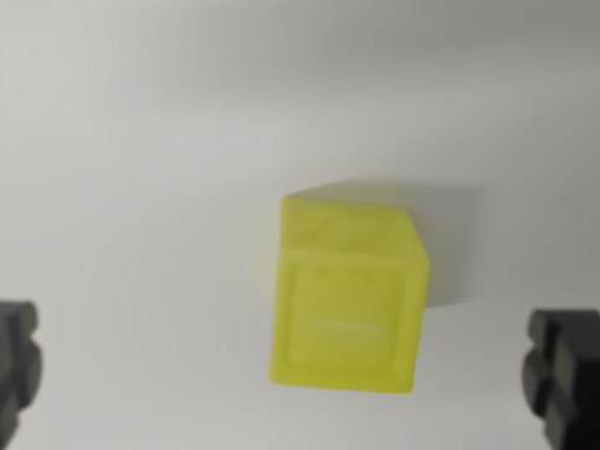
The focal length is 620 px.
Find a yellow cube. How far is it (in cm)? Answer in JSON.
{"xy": [353, 260], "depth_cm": 22.1}
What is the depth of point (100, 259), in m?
0.278
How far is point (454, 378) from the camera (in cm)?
29.3
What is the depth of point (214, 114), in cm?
25.9
